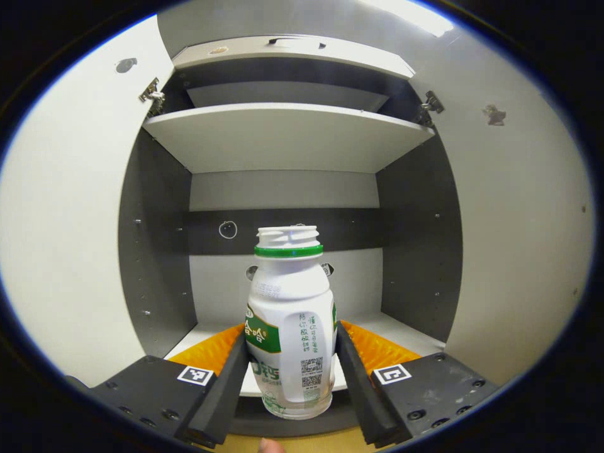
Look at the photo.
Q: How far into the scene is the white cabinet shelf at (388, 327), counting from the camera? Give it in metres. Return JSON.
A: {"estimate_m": 0.388}
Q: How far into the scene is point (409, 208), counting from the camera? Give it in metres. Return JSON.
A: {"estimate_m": 0.397}
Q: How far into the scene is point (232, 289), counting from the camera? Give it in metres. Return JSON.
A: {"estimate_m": 0.440}
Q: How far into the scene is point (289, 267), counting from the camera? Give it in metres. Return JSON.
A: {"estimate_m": 0.102}
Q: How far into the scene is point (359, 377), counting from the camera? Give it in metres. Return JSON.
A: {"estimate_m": 0.066}
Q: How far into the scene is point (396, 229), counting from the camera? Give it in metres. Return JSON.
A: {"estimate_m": 0.450}
